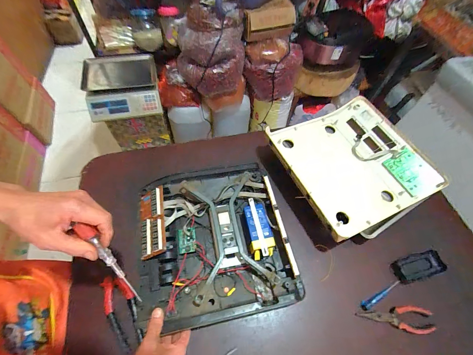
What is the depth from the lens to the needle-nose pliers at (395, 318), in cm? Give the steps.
Opposite edges: (359, 310), (434, 331)
Physical span parallel to the image plane ≈ 16.3 cm
Span in pixels = √((434 - 359)² + (331 - 310)²) = 78 px
Focal length ≈ 230 px
Depth = focal length · physical span / span in pixels = 230 · 16.3 / 78 = 48.1 cm
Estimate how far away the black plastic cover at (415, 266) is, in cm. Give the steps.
Opposite edges: (393, 274), (442, 260)
Physical span parallel to the image plane ≈ 11.9 cm
Span in pixels = √((442 - 393)² + (274 - 260)²) = 51 px
Depth = focal length · physical span / span in pixels = 230 · 11.9 / 51 = 53.7 cm
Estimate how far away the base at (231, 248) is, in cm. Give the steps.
Opposite edges: (218, 168), (218, 323)
Physical span parallel to the image plane ≈ 34.4 cm
Span in pixels = 323 - 168 = 155 px
Depth = focal length · physical span / span in pixels = 230 · 34.4 / 155 = 51.0 cm
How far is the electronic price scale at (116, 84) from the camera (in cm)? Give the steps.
Opposite edges: (80, 88), (157, 78)
Physical span parallel to the image plane ≈ 38.8 cm
Span in pixels = √((157 - 80)² + (88 - 78)²) = 78 px
Depth = focal length · physical span / span in pixels = 230 · 38.8 / 78 = 114.4 cm
